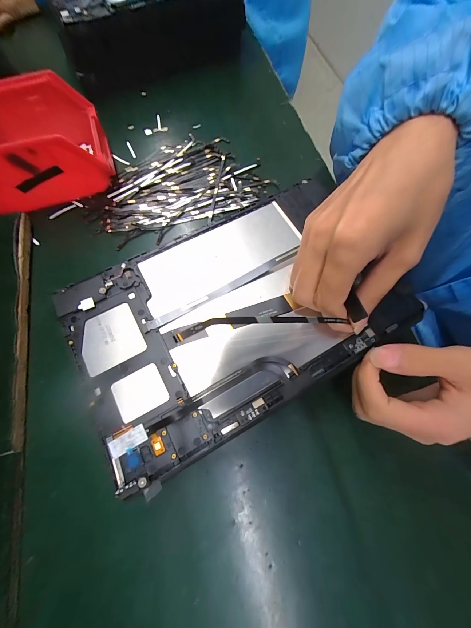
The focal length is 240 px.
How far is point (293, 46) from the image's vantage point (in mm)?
555

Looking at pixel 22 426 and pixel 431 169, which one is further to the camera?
pixel 22 426

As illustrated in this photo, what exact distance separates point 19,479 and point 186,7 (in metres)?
0.551

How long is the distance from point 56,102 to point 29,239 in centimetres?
15.6

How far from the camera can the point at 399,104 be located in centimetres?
13.6

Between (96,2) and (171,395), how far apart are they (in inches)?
19.25

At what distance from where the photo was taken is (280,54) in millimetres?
549

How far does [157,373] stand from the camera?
161 mm

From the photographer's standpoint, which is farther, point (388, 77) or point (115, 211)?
point (115, 211)

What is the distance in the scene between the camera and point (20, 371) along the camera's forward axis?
8.17 inches

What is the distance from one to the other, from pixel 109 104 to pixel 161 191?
212 millimetres

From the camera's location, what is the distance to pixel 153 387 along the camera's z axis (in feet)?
0.523

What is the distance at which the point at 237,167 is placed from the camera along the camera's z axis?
288mm

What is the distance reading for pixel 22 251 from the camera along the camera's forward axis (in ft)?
0.799

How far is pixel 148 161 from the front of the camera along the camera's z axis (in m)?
0.301

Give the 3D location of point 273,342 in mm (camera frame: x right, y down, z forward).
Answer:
(27, 20, 171)

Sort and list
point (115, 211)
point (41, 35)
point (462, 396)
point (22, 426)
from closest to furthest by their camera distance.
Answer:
1. point (462, 396)
2. point (22, 426)
3. point (115, 211)
4. point (41, 35)

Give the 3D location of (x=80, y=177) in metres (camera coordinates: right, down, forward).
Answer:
(-0.166, -0.146, 0.255)

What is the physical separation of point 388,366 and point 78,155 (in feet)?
1.063

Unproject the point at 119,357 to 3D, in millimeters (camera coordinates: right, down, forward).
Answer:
(-80, 30, 165)

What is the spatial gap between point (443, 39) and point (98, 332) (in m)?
0.263

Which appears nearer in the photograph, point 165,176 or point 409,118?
point 409,118

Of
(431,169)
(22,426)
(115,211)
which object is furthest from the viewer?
(115,211)
